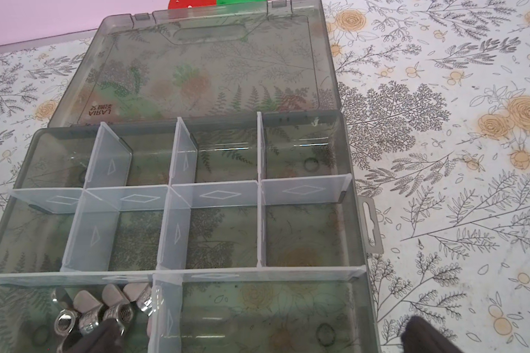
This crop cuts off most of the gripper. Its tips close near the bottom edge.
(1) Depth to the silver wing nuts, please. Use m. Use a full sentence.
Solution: The camera is separated from the silver wing nuts by 0.232m.
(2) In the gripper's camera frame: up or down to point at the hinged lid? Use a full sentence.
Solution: For the fingers to point right at the hinged lid, the wrist-cam view says move up.
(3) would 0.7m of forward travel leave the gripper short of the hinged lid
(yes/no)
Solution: no
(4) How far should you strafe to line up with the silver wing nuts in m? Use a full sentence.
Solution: Taken left-right from the claw, the silver wing nuts is located 0.138m left.
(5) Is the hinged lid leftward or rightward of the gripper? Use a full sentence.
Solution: Aligning the TCP with the hinged lid requires a shift to the left.
